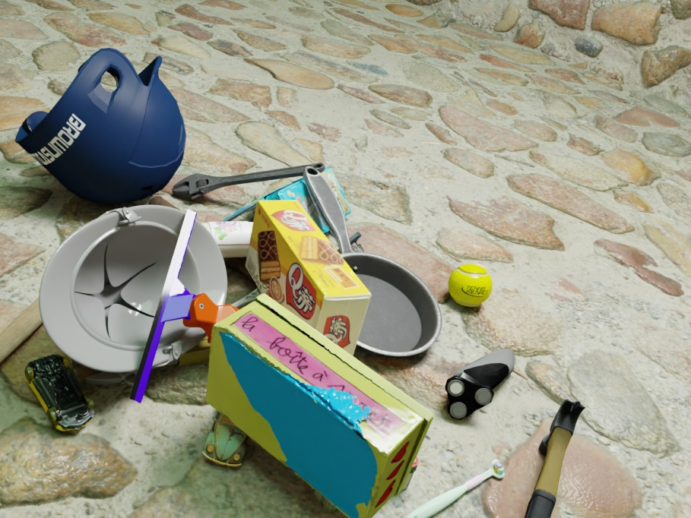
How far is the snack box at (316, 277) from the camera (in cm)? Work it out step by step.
Edges: (253, 214), (356, 342)
Actual size ≈ 20.9 cm
Size in the image = √((356 − 253)² + (342 − 214)²) = 164 px
Focal length ≈ 700 px
Depth = focal length × actual size / size in the image = 700 × 20.9 / 164 = 89.2 cm
